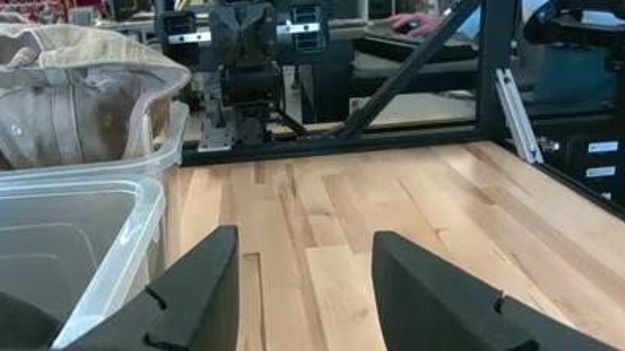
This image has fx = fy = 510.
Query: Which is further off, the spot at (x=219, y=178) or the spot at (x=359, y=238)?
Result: The spot at (x=219, y=178)
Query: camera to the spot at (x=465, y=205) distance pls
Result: Around 48.4 cm
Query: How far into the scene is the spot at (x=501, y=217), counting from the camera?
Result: Around 46.3 cm
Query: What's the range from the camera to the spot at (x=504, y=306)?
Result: Around 7.5 cm
